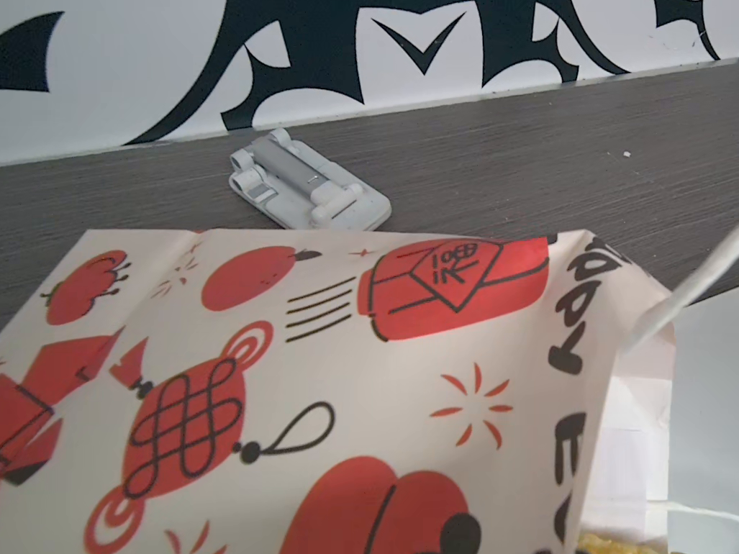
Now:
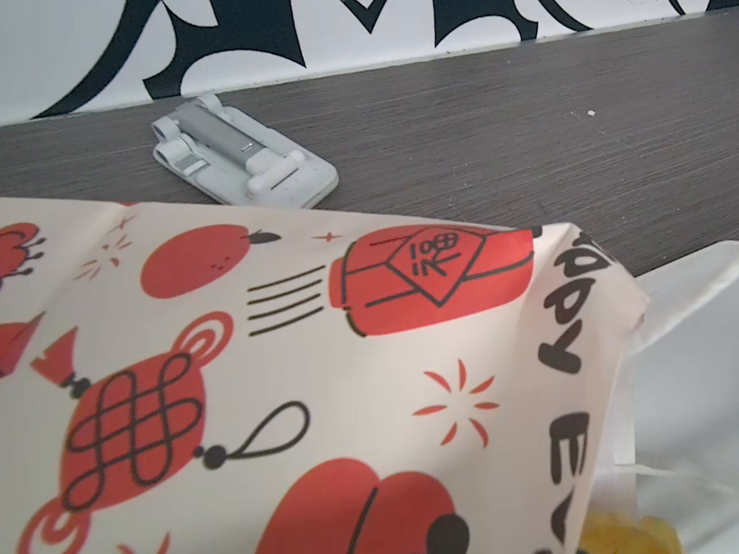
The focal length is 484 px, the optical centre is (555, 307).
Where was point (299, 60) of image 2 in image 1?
[359, 98]
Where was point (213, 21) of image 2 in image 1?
[286, 63]
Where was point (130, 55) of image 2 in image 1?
[212, 92]
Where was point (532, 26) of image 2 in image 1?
[573, 69]
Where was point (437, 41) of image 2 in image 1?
[484, 82]
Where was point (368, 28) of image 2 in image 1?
[423, 70]
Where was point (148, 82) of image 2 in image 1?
[225, 115]
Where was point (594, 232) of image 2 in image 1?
hidden
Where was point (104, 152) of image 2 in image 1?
[186, 179]
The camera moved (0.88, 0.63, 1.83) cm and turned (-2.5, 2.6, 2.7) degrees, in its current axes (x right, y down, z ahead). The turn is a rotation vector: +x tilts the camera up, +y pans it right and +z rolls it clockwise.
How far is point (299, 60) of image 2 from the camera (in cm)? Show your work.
Match in image 1: (359, 98)
Lens distortion: small, but non-square pixels can throw off triangulation
Estimated depth ≈ 42.7 cm
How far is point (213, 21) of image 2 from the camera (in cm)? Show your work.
Match in image 1: (286, 63)
Lens distortion: small, but non-square pixels can throw off triangulation
Estimated depth ≈ 37.4 cm
